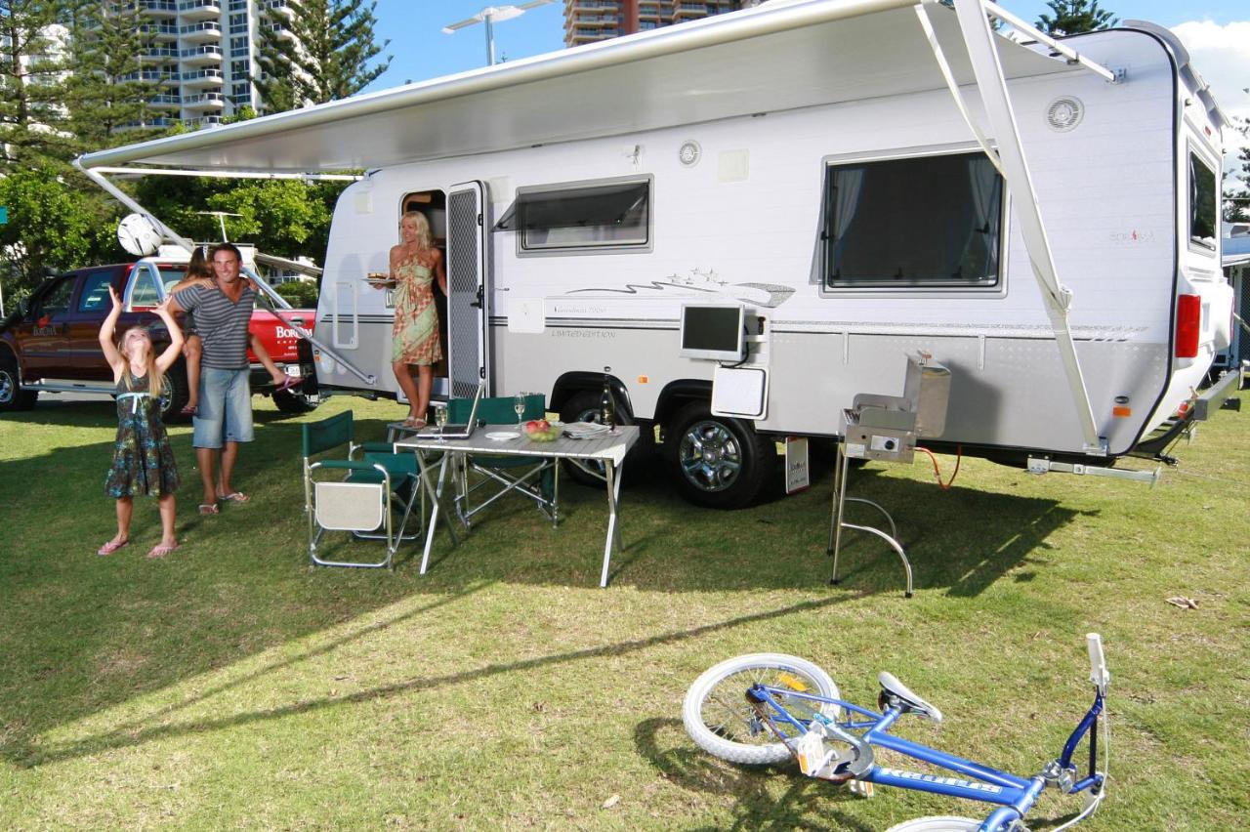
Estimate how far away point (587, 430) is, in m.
5.195
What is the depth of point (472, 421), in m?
5.012
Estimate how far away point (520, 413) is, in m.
5.438
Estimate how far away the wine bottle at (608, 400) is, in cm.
567.0
